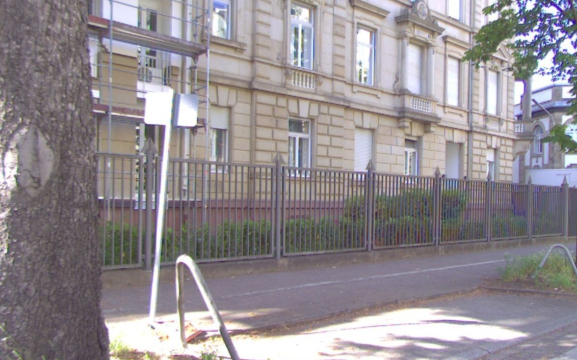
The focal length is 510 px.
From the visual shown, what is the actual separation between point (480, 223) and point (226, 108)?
333 inches

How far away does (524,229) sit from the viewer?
15.9 metres

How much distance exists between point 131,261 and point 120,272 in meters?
0.61

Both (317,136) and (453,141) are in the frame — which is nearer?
(317,136)

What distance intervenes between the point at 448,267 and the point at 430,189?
4.48 m

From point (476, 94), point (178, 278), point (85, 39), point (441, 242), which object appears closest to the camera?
point (85, 39)

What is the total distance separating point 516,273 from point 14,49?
8.44m

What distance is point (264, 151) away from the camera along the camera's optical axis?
16.5 meters

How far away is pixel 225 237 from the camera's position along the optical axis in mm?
9527

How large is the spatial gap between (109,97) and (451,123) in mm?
15463

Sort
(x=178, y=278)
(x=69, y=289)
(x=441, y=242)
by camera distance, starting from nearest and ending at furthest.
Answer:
(x=69, y=289) < (x=178, y=278) < (x=441, y=242)

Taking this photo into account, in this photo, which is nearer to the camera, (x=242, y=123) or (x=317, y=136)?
(x=242, y=123)

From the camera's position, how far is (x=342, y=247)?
1283cm

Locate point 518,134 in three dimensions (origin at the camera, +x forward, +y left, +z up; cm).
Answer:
(2611, -1223, 235)

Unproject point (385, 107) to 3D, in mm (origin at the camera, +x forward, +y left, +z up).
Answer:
(20015, -3866, 2766)

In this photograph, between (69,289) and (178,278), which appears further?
(178,278)

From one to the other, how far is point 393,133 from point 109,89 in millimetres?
11636

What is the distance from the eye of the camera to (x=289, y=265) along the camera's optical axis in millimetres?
9756

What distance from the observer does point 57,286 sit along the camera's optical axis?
734 cm

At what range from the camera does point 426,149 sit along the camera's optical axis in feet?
71.6

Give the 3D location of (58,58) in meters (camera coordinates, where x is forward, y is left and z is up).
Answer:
(3.23, 1.38, 0.70)

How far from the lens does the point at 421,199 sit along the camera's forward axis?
47.3 ft

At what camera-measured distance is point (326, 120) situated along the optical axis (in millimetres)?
18096
